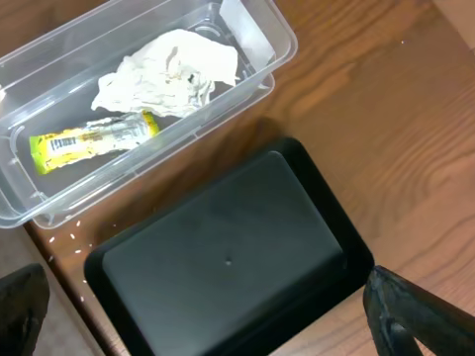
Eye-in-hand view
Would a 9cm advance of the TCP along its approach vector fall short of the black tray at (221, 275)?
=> yes
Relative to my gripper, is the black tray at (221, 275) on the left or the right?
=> Right, I think.
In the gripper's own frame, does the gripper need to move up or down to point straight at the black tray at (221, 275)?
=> You'd move down.
